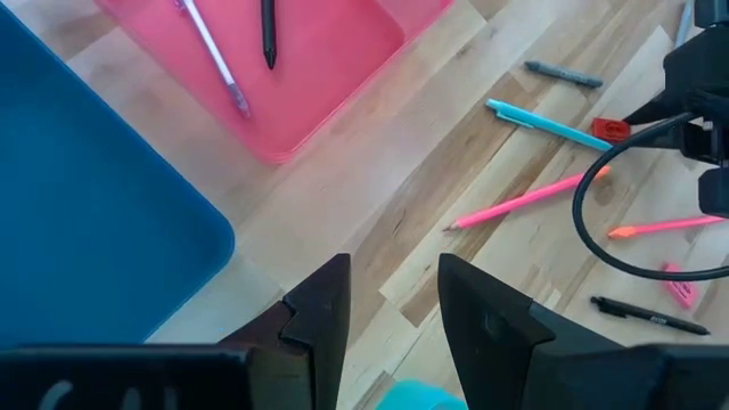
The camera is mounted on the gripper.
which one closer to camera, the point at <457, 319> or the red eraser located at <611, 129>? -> point at <457, 319>
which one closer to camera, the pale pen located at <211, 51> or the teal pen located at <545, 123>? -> pale pen
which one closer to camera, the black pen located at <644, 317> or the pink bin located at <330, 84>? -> pink bin
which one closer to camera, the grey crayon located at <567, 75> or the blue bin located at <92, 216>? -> blue bin
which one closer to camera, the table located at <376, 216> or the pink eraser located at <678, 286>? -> table
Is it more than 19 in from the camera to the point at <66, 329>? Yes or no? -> No.
